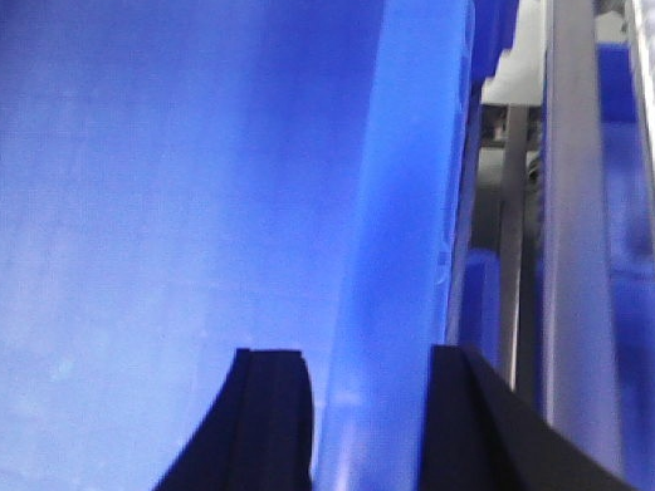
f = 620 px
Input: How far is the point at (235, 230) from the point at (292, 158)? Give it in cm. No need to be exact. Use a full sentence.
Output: The segment joining the point at (235, 230) and the point at (292, 158) has a length of 4 cm.
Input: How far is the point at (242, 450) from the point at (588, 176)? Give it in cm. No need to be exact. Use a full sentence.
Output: The segment joining the point at (242, 450) and the point at (588, 176) has a length of 36 cm.
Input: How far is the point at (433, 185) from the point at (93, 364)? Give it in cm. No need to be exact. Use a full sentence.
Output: The segment joining the point at (433, 185) and the point at (93, 364) has a length of 19 cm.
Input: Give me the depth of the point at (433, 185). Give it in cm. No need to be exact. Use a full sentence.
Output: In this image, the depth of the point at (433, 185) is roughly 13 cm.
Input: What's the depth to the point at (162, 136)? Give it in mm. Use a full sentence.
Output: The distance from the camera to the point at (162, 136) is 298 mm.
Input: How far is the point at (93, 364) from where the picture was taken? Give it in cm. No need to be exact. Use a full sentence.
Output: From the viewpoint of this photo, the point at (93, 364) is 27 cm away.
